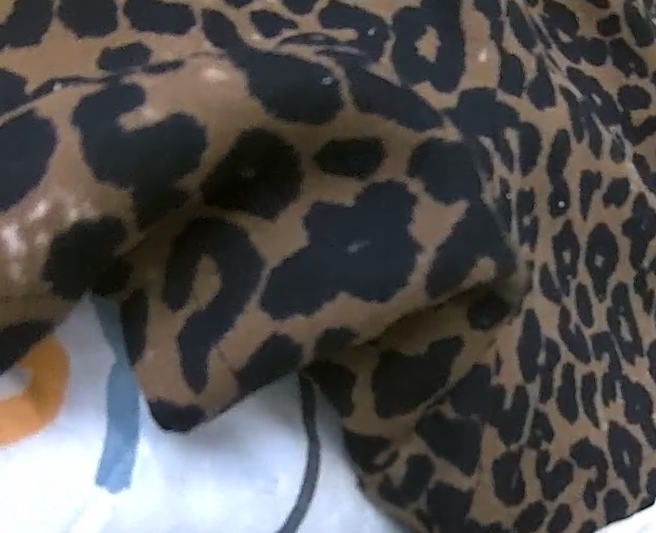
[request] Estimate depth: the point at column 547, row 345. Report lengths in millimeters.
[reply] 173 mm
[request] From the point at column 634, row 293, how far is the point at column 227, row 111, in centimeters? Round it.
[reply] 18 cm
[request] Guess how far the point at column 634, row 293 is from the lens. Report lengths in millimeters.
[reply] 215 mm
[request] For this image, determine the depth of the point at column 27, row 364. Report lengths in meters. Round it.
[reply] 0.11 m
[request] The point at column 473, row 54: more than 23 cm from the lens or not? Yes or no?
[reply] No
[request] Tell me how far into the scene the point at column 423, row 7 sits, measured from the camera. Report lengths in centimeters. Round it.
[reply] 16 cm
